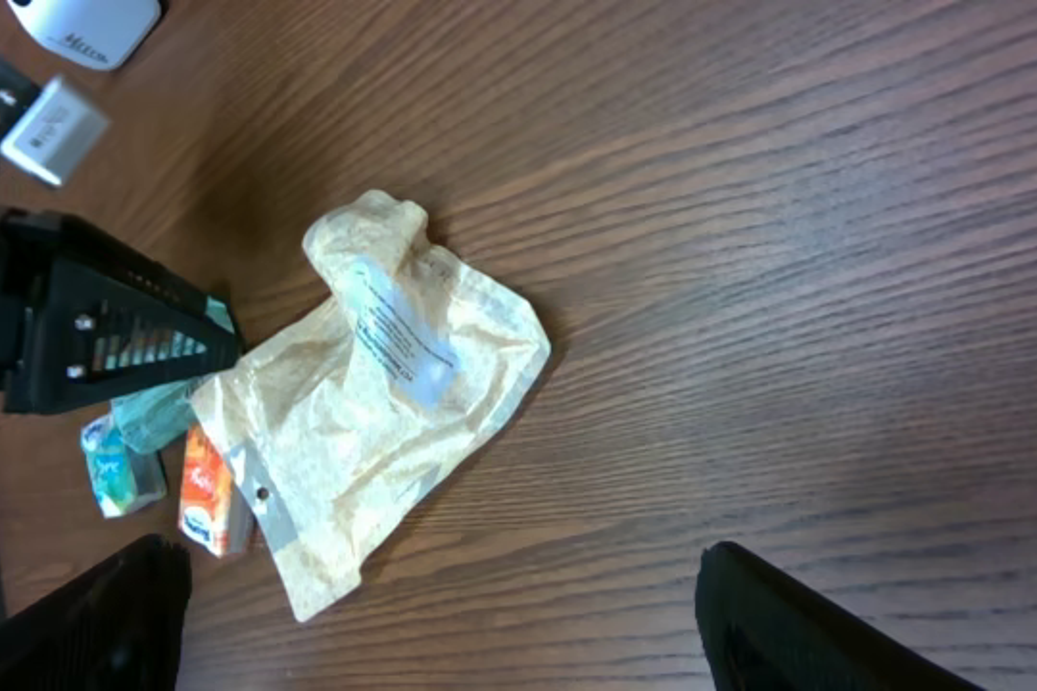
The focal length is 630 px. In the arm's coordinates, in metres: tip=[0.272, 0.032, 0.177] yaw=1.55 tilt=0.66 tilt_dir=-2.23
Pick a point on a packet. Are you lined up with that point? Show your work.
Packet: pixel (348, 413)
Where the gripper would land if it went straight down: (701, 410)
Gap right in the picture ~ -0.163 m
Gap up in the picture ~ -0.012 m
Picture right, in the arm's axes = (cos(yaw), sin(yaw)) = (cos(1.55), sin(1.55)) = (0.021, 1.000)
Picture up, in the arm's axes = (-sin(yaw), cos(yaw)) = (-1.000, 0.021)
Move = gap right * picture right + gap up * picture up = -0.163 * (0.021, 1.000) + (-0.012) * (-1.000, 0.021) = (0.009, -0.163) m
Target = tip + move = (0.272, 0.032) + (0.009, -0.163) = (0.281, -0.131) m
Length of the move = sqrt(0.009**2 + (-0.163)**2) = 0.163 m
Lined up (within 0.02 m)? 0.163 >= 0.02, so no
